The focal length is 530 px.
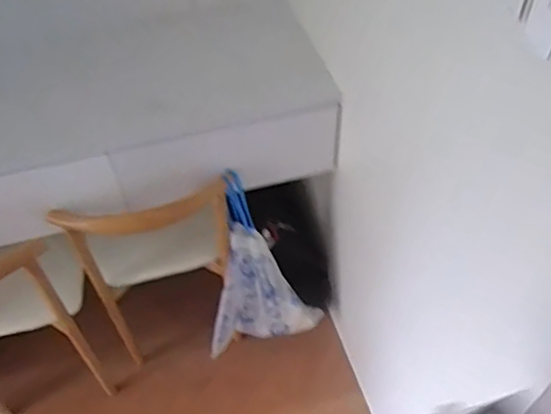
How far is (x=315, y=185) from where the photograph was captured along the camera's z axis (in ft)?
4.883

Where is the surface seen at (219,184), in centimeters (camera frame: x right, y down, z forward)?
(-12.0, -4.8, 113.7)

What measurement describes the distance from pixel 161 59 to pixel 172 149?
0.618ft

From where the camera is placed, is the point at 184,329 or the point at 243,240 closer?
the point at 243,240

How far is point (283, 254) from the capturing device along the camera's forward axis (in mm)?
1548

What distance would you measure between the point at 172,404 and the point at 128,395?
12.3cm

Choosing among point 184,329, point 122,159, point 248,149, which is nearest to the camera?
point 122,159

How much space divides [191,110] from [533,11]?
31.02 inches

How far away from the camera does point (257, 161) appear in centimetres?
124.0

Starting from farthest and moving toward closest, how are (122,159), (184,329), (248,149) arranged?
(184,329)
(248,149)
(122,159)

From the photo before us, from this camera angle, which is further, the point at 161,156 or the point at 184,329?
the point at 184,329

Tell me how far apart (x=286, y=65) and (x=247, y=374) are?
0.880m

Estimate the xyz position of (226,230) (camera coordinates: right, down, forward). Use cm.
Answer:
(-11.5, 5.5, 125.6)

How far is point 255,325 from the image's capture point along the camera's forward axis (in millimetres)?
1476

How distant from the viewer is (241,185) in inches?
46.79

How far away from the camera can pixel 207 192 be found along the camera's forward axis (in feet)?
3.729

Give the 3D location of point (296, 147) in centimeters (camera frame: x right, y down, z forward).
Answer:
(4.9, -13.8, 123.8)

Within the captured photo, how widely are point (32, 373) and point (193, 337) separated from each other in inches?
16.71

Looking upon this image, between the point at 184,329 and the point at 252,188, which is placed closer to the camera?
the point at 252,188

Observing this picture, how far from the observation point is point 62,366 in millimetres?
1456

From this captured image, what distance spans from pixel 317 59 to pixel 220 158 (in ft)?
1.017

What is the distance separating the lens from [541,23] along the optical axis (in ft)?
1.500

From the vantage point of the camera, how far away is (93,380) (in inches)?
58.54
